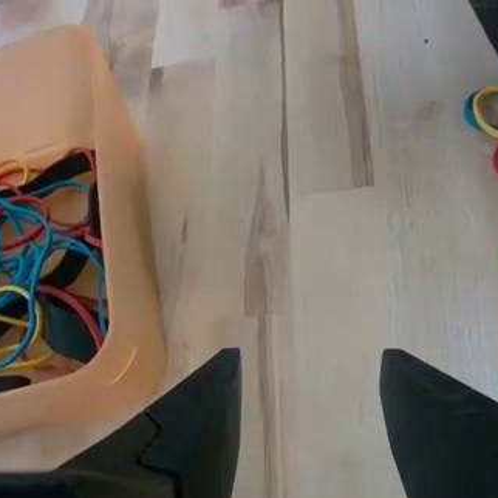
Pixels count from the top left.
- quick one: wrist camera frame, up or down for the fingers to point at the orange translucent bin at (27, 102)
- Up.
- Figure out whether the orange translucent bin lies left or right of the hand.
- Left.
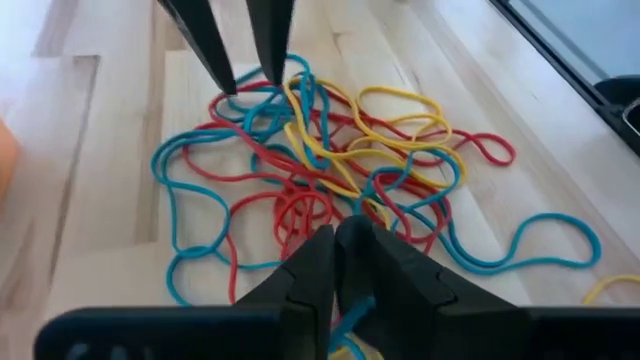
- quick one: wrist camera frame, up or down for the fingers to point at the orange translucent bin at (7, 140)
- Up.
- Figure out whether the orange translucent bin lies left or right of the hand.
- Left.
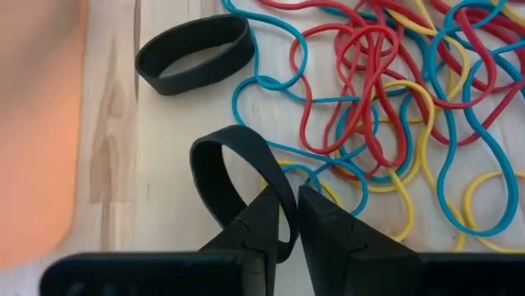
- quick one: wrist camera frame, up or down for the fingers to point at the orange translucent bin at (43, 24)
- Up.
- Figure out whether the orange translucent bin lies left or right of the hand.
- Left.
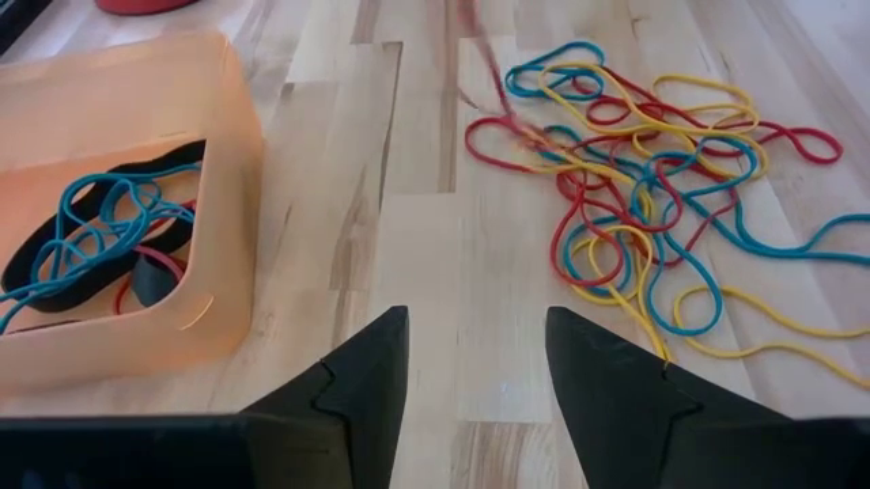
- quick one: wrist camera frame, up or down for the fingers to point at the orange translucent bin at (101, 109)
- Up.
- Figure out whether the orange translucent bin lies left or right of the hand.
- Left.
